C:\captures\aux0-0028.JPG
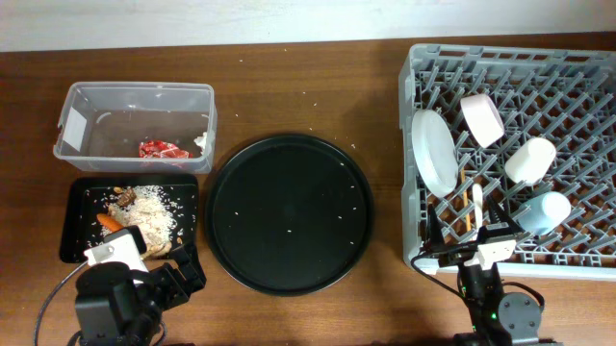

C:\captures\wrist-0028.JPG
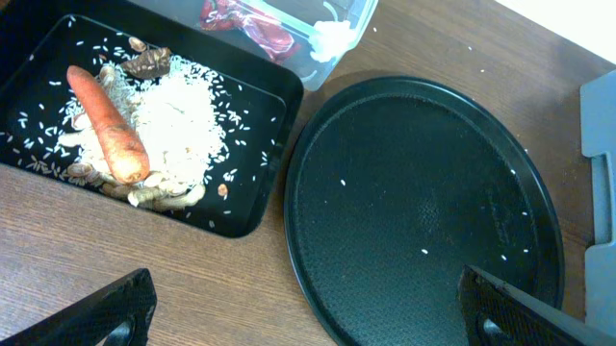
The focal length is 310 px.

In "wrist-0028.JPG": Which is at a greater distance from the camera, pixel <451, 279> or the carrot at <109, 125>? Pixel <451, 279>.
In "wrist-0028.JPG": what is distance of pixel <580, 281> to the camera Roughly 41.3 cm.
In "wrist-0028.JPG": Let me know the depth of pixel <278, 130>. Roughly 35.0 cm.
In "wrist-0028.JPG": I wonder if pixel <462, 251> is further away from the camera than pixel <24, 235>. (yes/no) Yes.
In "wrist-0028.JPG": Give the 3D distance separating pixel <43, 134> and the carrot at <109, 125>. Roughly 7.1 cm.
